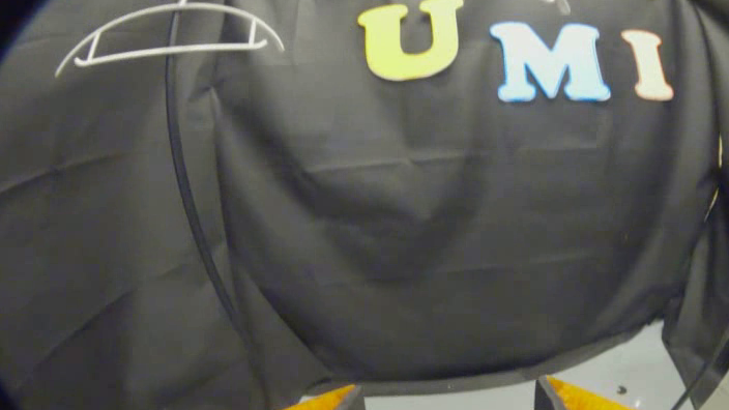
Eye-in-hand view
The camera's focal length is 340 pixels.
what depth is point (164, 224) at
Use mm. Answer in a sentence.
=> Along the camera's viewing axis, point (164, 224) is 801 millimeters out.
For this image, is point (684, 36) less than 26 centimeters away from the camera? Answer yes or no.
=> No
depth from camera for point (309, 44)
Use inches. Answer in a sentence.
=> The depth of point (309, 44) is 35.4 inches.
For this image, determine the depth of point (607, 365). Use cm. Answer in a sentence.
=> In this image, the depth of point (607, 365) is roughly 86.2 centimeters.
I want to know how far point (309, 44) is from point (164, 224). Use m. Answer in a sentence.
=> Measured in 3D, the distance from point (309, 44) to point (164, 224) is 0.710 meters.
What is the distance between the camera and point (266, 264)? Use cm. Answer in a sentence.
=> The depth of point (266, 264) is 102.7 centimeters.
